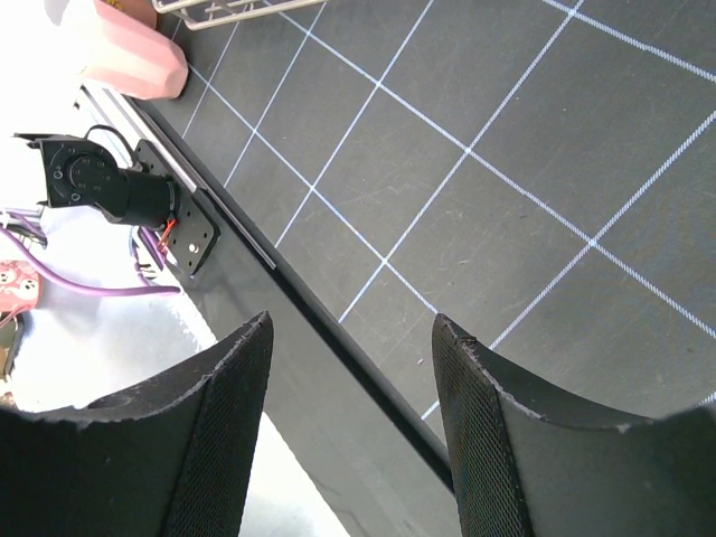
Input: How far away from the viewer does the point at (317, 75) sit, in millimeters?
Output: 407 millimeters
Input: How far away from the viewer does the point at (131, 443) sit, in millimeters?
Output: 56 millimeters
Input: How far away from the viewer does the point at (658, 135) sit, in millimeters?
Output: 259 millimeters
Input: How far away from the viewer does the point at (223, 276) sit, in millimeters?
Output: 473 millimeters
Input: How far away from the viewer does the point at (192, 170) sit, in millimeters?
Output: 516 millimeters
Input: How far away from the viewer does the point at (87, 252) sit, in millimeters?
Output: 647 millimeters
